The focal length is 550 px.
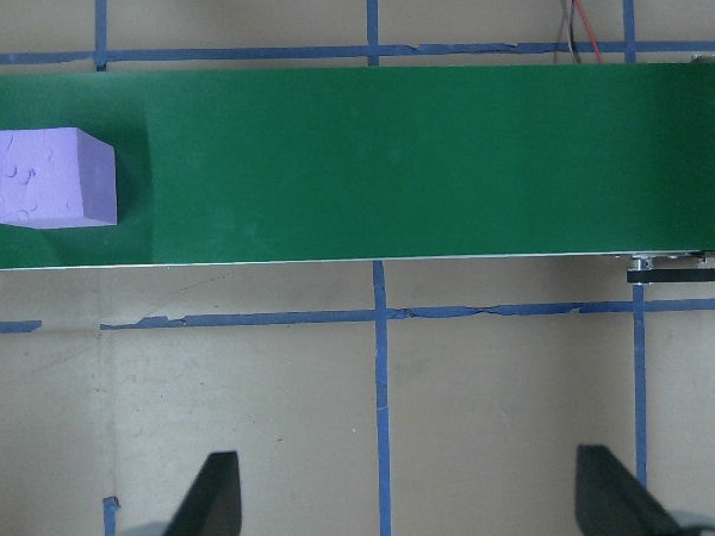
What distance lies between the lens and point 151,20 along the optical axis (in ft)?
1.618

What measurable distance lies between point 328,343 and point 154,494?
208mm

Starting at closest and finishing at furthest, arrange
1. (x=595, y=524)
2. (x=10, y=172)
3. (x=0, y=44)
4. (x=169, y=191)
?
(x=595, y=524), (x=10, y=172), (x=169, y=191), (x=0, y=44)

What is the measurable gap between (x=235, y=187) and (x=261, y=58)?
0.146 m

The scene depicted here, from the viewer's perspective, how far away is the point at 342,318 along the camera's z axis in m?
0.503

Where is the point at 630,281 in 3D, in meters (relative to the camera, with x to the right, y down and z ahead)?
(0.235, 0.012, 0.471)

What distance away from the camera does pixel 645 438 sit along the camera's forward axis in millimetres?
512

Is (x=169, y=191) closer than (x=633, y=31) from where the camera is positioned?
Yes

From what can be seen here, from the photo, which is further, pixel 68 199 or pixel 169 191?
pixel 169 191

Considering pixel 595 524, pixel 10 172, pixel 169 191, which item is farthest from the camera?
pixel 169 191

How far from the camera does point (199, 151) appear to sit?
1.387 ft

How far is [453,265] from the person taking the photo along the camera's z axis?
0.504 meters

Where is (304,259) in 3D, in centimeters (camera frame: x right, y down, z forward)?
(-4.1, -0.7, 42.6)

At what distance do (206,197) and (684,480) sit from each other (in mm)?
501

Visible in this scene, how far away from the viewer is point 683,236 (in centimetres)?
43.5

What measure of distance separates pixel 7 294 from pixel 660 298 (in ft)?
1.952

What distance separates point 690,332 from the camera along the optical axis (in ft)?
1.676

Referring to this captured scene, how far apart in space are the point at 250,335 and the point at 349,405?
0.362 feet

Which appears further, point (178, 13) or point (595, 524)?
point (178, 13)

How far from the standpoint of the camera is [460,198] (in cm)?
42.9

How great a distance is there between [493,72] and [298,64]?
0.578ft

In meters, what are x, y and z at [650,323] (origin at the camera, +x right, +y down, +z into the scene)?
(0.272, 0.052, 0.510)

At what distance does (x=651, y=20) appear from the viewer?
50.2cm
